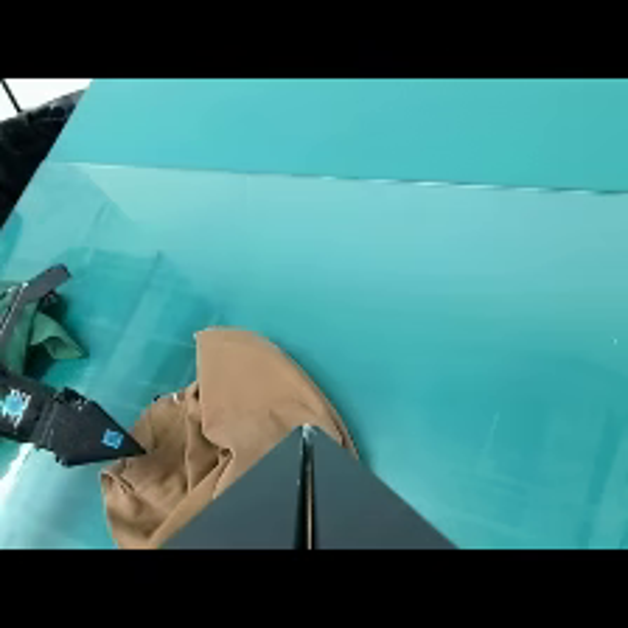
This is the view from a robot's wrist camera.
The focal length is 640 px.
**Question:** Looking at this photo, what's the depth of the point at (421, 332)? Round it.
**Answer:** about 63 cm

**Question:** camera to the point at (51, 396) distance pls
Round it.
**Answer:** about 56 cm

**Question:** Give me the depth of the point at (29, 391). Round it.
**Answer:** about 56 cm

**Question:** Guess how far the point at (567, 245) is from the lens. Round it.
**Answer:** about 61 cm

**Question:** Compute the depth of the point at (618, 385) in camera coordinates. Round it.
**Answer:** about 54 cm

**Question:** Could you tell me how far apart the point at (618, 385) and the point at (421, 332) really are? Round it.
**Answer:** about 18 cm

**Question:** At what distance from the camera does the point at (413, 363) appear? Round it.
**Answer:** about 62 cm

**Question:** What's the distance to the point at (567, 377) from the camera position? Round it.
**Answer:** about 55 cm

